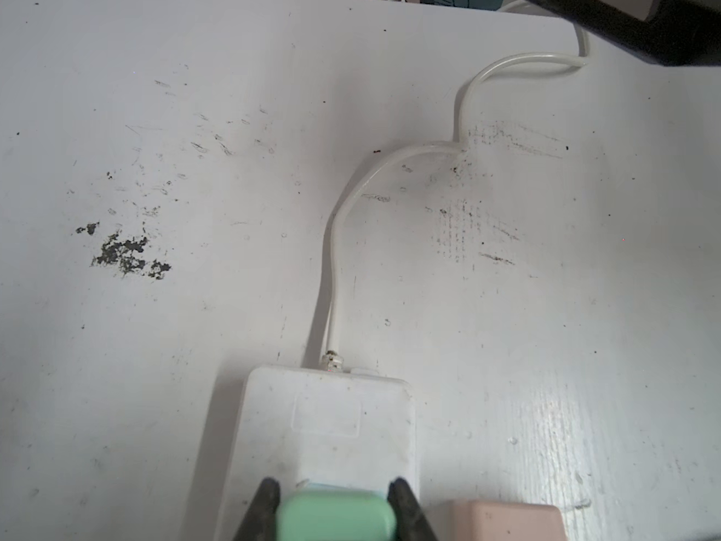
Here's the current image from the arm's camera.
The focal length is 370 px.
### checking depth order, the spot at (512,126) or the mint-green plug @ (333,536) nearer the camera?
It looks like the mint-green plug @ (333,536) is nearer.

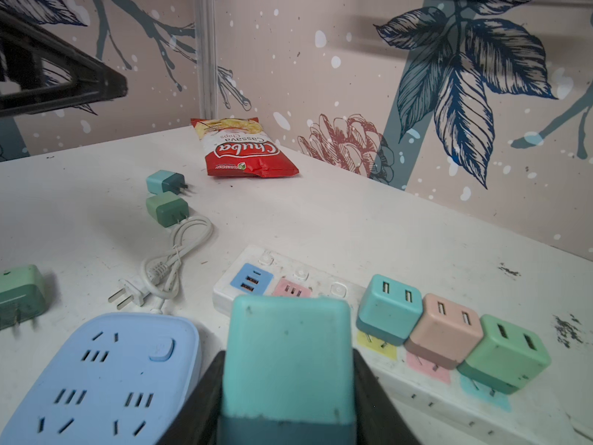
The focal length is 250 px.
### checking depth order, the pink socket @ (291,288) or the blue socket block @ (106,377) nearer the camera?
It looks like the blue socket block is nearer.

